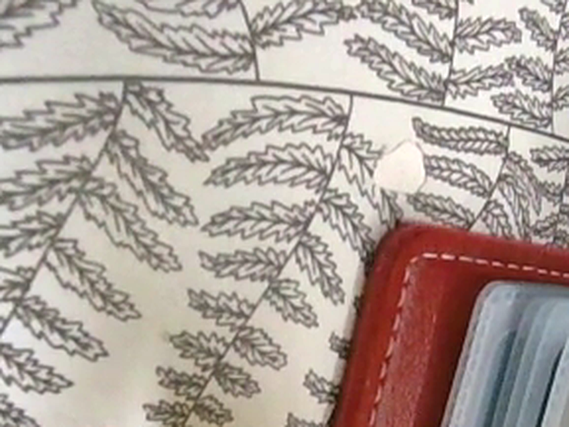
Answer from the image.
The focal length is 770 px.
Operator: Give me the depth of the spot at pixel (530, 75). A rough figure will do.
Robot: approx. 10 cm
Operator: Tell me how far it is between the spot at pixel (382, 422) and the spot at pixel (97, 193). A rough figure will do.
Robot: approx. 4 cm
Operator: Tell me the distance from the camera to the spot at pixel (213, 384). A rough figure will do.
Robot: approx. 8 cm
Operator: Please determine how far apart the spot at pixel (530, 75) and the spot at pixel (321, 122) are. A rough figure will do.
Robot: approx. 3 cm
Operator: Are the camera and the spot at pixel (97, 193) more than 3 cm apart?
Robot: yes
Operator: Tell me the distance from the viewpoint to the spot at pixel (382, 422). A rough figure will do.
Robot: approx. 9 cm
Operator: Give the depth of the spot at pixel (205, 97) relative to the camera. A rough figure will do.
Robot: approx. 7 cm
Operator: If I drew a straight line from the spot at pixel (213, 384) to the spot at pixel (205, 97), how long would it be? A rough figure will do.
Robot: approx. 3 cm
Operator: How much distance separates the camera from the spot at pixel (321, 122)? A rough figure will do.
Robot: approx. 8 cm
